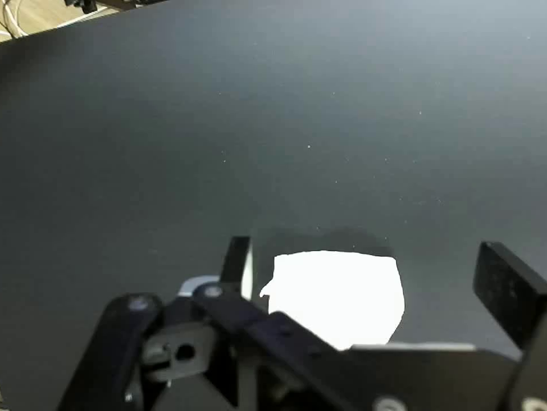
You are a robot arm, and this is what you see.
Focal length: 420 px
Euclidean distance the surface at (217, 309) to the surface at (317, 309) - 51.9 centimeters
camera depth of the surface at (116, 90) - 59.7 centimeters
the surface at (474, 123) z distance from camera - 49.8 centimeters
